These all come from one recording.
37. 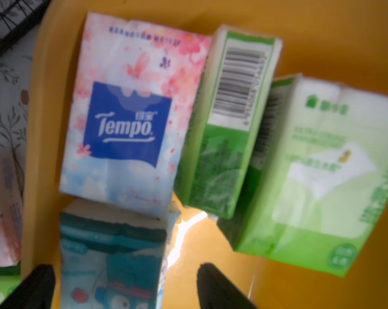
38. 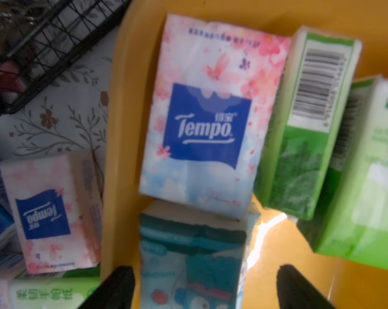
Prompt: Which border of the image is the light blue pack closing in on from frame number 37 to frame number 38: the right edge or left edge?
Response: Right edge

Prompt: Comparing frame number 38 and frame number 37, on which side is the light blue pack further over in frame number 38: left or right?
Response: Right

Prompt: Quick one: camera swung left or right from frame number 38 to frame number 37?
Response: Right

